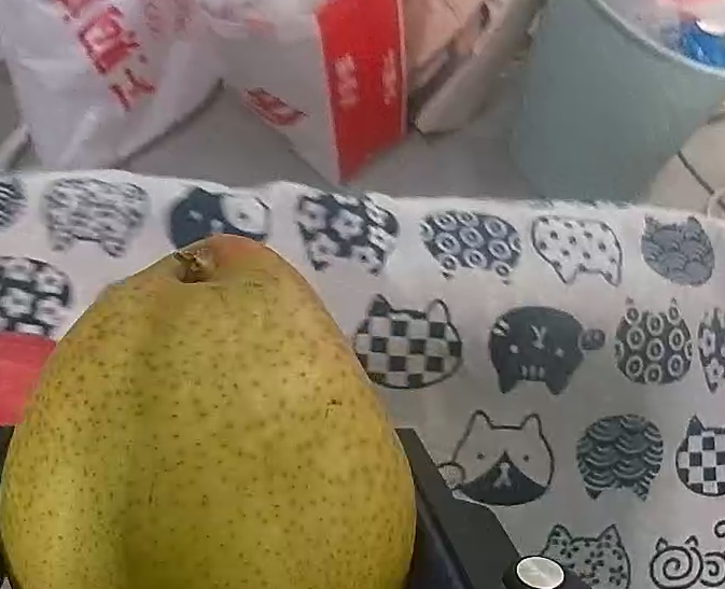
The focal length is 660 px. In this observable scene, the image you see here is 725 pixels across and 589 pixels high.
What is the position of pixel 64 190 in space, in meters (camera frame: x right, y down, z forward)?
(-0.118, -0.042, 0.244)

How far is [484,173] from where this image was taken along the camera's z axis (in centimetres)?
75.5

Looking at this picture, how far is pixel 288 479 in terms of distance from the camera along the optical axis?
3.00 inches

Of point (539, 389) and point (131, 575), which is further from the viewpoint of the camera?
point (539, 389)

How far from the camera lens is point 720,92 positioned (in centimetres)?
53.7

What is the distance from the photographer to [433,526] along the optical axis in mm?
92

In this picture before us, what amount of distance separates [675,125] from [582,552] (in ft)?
1.634

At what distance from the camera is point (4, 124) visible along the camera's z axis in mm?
700

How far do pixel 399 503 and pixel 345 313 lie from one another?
0.163m

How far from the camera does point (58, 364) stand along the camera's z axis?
82 mm

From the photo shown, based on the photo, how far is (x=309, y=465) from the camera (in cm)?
7.8

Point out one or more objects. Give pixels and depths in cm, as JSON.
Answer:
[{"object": "green pear", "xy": [203, 494], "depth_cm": 7.3}]

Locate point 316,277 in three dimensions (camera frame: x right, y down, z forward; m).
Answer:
(-0.018, -0.007, 0.253)

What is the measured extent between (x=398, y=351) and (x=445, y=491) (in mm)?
147

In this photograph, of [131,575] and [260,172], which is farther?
[260,172]

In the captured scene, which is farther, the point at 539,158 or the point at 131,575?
the point at 539,158

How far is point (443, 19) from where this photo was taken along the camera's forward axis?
65.8cm

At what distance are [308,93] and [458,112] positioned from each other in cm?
22.2
